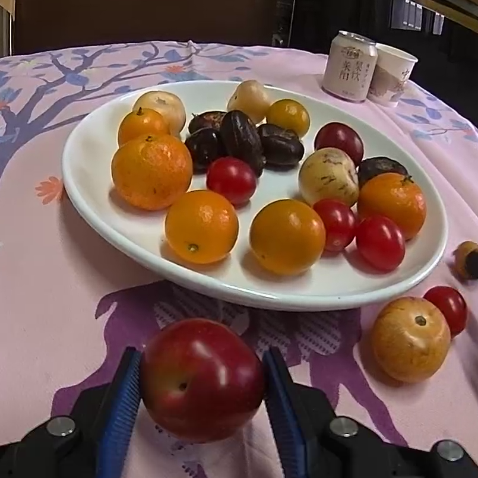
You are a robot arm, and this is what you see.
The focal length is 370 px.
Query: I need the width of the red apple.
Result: around 1.5 inches
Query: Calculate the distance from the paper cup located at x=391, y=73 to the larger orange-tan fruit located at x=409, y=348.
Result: around 17.3 inches
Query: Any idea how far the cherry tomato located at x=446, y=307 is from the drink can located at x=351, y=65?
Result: around 14.6 inches
